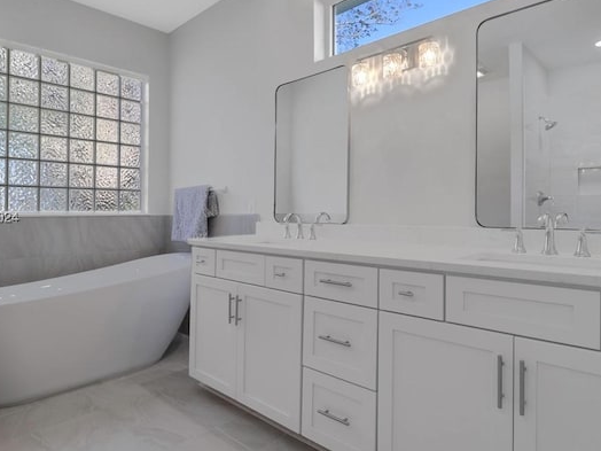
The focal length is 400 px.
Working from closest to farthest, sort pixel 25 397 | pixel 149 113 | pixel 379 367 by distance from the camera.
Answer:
1. pixel 379 367
2. pixel 25 397
3. pixel 149 113

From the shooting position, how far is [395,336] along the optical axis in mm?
1373

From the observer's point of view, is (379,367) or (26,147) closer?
(379,367)

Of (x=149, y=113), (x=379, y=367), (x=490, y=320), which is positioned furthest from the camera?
(x=149, y=113)

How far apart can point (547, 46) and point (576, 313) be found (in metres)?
1.14

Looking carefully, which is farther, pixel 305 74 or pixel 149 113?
pixel 149 113

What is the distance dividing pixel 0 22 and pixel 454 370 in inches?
137

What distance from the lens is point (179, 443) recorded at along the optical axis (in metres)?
1.79

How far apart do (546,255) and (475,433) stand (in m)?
0.69

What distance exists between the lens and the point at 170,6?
3.13 meters

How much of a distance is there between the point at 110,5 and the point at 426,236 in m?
2.98

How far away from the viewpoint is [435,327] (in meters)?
1.28

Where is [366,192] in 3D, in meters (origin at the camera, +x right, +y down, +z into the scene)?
(0.35, -0.18, 2.16)

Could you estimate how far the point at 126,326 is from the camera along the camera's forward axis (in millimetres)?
2455

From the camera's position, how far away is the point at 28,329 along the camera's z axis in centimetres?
207

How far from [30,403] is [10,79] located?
2.19 m

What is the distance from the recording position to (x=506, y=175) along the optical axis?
1.70 metres

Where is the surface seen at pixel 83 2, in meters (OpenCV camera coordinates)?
(-1.68, -1.72, 3.07)

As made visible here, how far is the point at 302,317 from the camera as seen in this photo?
5.45 ft

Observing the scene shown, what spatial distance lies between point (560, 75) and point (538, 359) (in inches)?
44.0

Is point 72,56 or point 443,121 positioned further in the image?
point 72,56

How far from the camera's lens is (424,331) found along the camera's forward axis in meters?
1.30

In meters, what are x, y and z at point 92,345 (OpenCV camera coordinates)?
(-1.21, 0.70, 2.33)
